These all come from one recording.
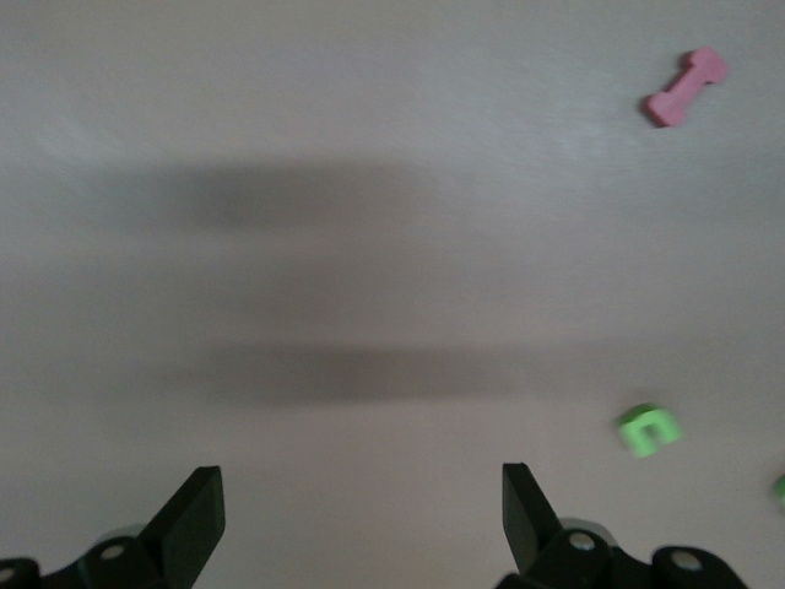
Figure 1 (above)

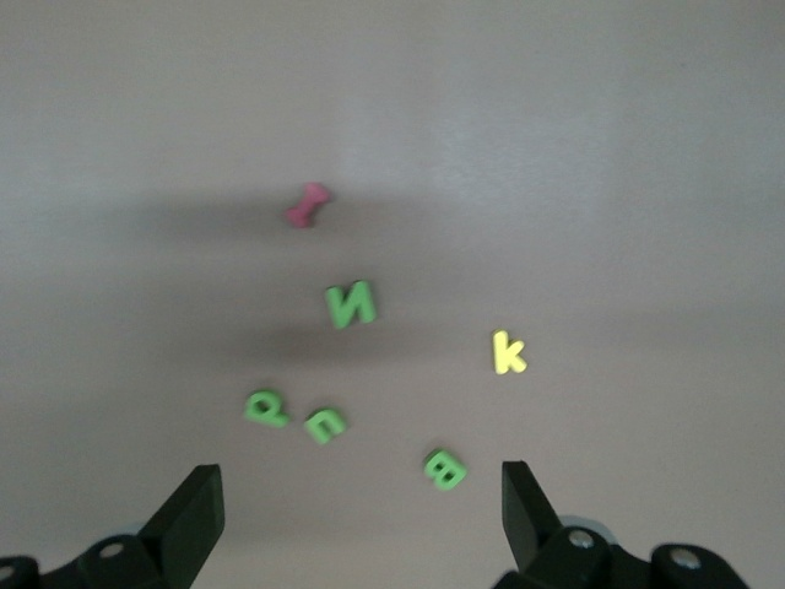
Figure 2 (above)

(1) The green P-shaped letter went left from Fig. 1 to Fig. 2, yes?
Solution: Yes
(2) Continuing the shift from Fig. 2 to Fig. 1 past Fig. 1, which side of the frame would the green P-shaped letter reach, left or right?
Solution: Right
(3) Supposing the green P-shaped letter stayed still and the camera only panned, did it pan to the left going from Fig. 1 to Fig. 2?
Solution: No
